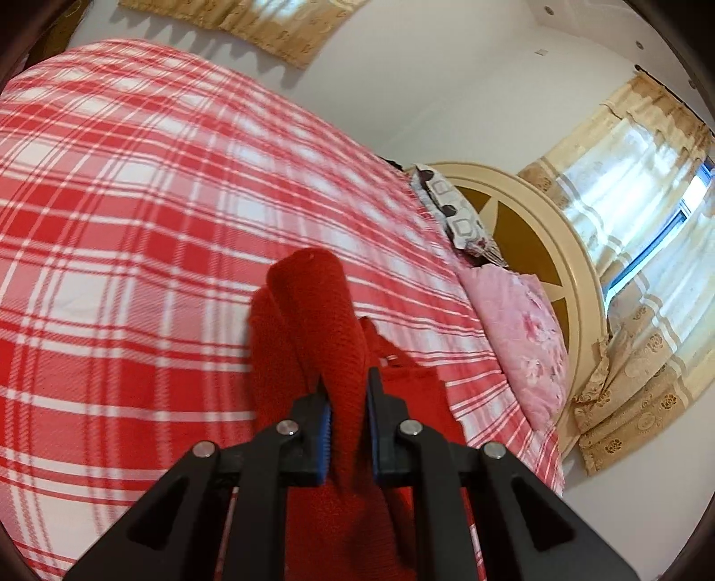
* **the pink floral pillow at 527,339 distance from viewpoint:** 694 millimetres
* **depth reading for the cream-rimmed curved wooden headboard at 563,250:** 924 millimetres
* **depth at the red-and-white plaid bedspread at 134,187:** 198 millimetres
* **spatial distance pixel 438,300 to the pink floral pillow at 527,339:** 377 millimetres
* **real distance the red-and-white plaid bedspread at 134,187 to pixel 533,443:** 892 millimetres
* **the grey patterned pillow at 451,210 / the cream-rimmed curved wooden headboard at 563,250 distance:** 560 millimetres
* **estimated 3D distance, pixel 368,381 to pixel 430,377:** 266 millimetres
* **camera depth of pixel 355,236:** 470 millimetres
